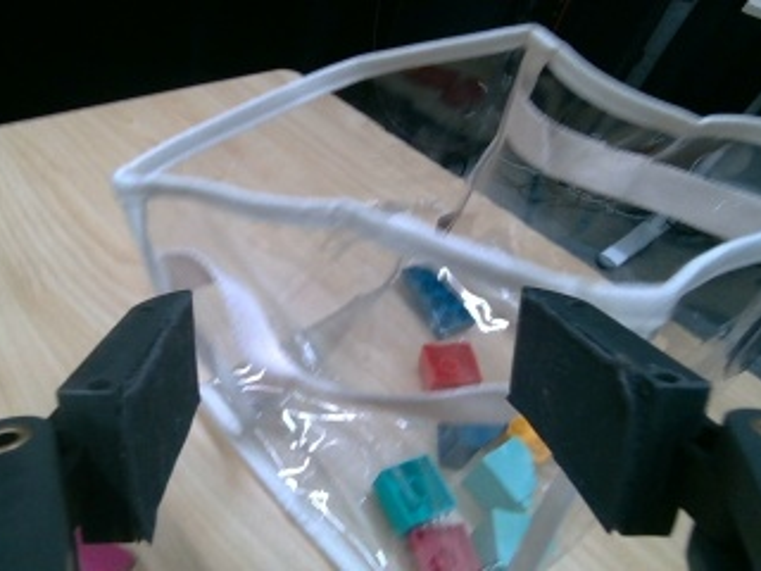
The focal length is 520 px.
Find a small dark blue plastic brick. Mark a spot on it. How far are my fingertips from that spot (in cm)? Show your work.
Where the fingertips would meet: at (353, 316), depth ≈ 11.2 cm
Small dark blue plastic brick: at (434, 300), depth ≈ 39.5 cm
Ahead = object depth - fingertip depth = 39.5 - 11.2 = 28.3 cm
Right of the fingertips ≈ 8.3 cm
Down from the fingertips ≈ 0.5 cm
Straight-line distance = sqrt(ahead^2 + right^2 + down^2) = sqrt(28.3^2 + 8.3^2 + 0.5^2) = 29.5 cm
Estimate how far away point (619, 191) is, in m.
0.293
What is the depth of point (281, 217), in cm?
17.6
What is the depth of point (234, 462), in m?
0.291
